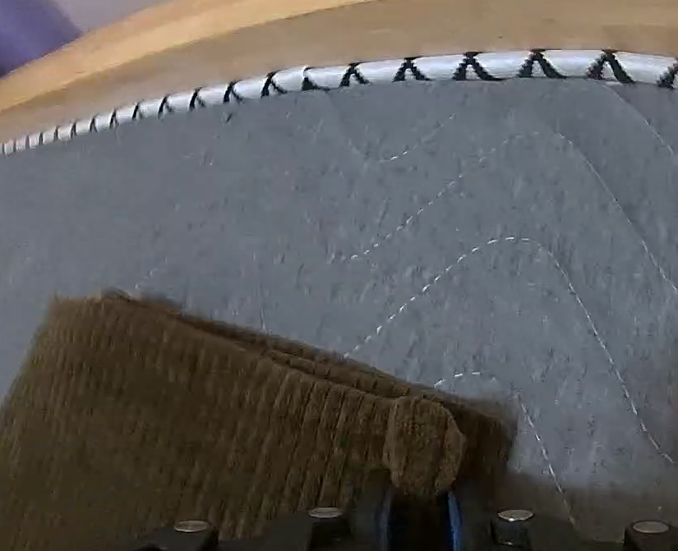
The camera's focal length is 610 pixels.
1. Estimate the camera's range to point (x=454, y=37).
approximately 233 mm
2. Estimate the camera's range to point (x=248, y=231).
approximately 257 mm
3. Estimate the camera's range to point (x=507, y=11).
approximately 210 mm
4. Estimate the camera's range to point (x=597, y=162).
approximately 178 mm
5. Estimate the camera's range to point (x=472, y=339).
approximately 169 mm
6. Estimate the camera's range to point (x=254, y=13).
approximately 295 mm
